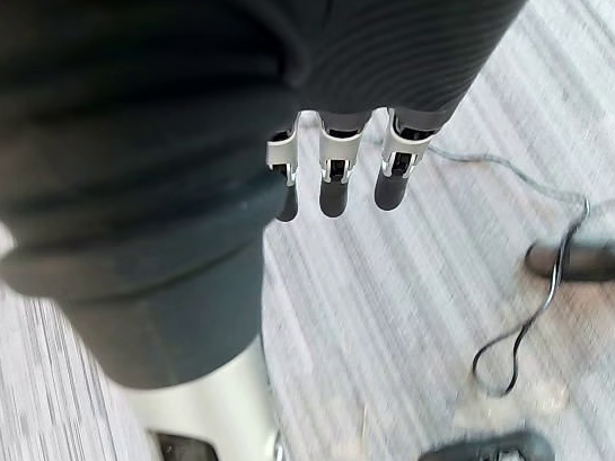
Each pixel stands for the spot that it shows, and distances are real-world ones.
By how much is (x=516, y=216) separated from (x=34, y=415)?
1178 mm

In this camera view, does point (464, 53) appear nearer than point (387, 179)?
Yes

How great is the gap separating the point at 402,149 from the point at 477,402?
50.5 cm

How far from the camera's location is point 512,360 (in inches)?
19.15

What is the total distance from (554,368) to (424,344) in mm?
174

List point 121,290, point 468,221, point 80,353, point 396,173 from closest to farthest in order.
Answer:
point 121,290 → point 396,173 → point 468,221 → point 80,353

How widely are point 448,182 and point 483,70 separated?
0.180 meters

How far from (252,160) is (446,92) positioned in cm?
5.9

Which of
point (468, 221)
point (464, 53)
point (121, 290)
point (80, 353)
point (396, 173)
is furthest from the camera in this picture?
point (80, 353)

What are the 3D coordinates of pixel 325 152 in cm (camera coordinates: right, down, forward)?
(0.9, -3.6, 15.8)

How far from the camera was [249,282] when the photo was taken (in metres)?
0.071

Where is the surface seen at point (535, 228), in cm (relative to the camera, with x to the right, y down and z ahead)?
(33.2, -0.3, 49.2)

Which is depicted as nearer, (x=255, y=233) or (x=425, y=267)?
(x=255, y=233)

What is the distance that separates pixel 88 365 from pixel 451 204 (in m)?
0.852

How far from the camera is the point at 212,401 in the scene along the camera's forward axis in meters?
0.070

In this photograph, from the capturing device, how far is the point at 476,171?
0.528 m

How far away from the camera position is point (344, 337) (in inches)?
22.57

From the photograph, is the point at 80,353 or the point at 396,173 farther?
the point at 80,353

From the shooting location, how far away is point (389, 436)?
53.1 cm

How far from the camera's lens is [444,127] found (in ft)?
1.806

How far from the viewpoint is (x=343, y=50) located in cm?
7.0

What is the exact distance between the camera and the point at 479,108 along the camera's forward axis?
534mm

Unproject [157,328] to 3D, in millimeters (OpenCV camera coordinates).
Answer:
(-27, 18, 61)
